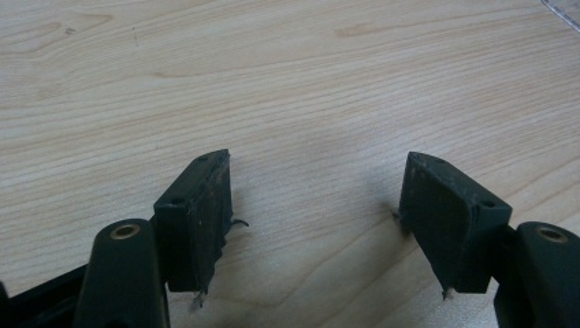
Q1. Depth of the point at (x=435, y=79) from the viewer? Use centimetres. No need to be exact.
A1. Close to 14 cm.

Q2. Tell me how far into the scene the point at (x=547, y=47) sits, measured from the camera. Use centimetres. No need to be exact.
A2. 15 cm.

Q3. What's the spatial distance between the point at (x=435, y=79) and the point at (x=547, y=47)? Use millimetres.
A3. About 66 mm.

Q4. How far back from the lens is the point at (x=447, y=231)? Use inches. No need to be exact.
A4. It's about 3 in away.

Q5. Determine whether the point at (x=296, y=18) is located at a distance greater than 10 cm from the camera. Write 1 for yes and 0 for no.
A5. 1

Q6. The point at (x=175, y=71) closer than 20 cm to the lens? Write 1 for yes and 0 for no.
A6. 1

